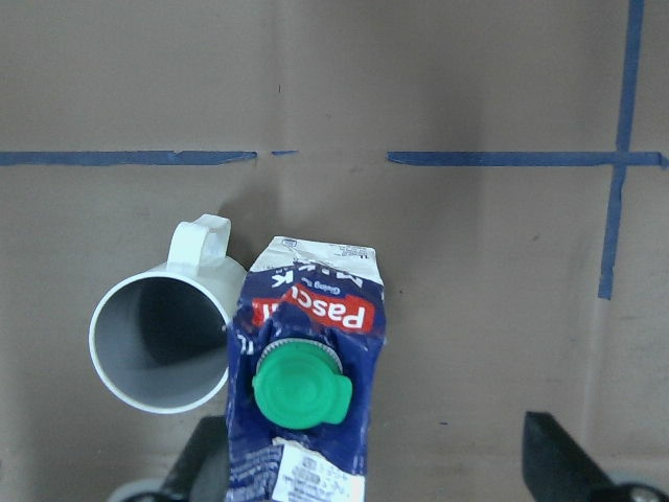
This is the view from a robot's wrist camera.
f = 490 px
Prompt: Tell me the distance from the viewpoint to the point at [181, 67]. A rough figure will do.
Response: Relative to the camera, the point at [181, 67] sits at a depth of 327 millimetres.

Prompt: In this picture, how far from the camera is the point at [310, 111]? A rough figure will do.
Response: The point at [310, 111] has a depth from the camera of 333 millimetres.

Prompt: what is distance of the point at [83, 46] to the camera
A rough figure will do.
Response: The range from the camera to the point at [83, 46] is 324 millimetres.

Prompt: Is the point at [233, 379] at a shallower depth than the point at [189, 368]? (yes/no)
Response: yes

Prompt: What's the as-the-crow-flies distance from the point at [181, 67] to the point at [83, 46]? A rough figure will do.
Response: The actual distance between the point at [181, 67] and the point at [83, 46] is close to 67 millimetres.

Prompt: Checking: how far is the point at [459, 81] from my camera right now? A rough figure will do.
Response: Along the camera's viewing axis, the point at [459, 81] is 330 millimetres out.

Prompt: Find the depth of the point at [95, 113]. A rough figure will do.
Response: The point at [95, 113] appears at a camera distance of 332 millimetres.

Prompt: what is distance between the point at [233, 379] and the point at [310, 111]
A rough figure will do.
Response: Taking depth into account, the point at [233, 379] and the point at [310, 111] are 205 millimetres apart.

